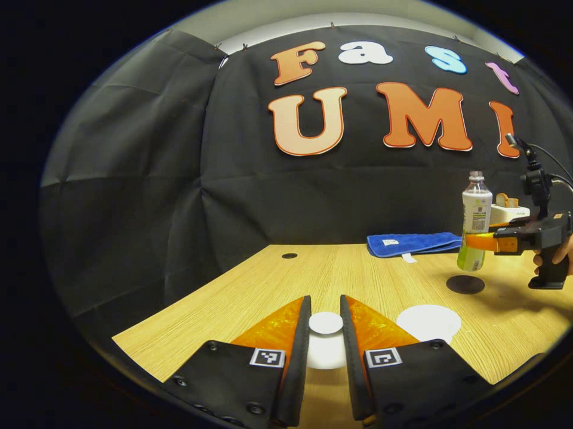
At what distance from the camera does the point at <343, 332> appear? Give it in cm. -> 9.2 cm
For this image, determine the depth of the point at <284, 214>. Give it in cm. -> 76.9 cm
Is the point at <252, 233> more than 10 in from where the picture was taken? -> yes
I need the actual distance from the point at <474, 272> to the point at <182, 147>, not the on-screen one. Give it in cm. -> 103.2 cm
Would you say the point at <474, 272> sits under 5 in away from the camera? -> no
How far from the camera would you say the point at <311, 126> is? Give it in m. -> 0.649 m
